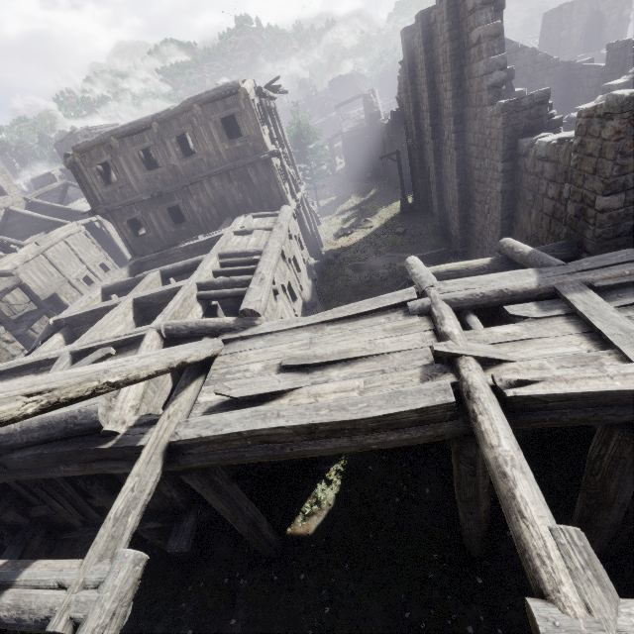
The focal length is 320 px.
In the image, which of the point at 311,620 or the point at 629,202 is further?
the point at 311,620

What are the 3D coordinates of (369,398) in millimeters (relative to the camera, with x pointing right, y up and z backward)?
(740, -1163, -4512)

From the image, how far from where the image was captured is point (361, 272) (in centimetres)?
1967

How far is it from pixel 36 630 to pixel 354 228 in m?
26.2

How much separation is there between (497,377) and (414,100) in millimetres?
23391

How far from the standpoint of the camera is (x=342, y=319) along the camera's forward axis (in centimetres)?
641

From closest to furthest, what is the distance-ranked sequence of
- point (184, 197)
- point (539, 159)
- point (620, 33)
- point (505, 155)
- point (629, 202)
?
point (629, 202), point (539, 159), point (505, 155), point (184, 197), point (620, 33)

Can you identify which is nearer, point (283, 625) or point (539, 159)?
point (283, 625)

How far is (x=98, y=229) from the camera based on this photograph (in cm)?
2911

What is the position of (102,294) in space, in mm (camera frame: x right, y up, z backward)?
(-7812, 812, -11547)

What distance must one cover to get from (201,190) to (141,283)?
7610 millimetres

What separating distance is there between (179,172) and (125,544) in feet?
52.0

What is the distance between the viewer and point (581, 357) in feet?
14.0

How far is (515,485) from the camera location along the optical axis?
123 inches

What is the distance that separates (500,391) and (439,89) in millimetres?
17939

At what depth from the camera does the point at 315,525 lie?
28.0 ft

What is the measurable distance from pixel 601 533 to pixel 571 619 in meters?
4.82

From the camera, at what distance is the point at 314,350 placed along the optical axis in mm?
5785

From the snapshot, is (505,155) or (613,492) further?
(505,155)

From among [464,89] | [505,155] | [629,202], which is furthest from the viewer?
[464,89]

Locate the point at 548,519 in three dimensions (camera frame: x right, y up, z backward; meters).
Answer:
(2.08, -1.82, -2.85)

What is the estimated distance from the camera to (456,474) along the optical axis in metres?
5.32

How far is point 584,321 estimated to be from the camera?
4.73 metres
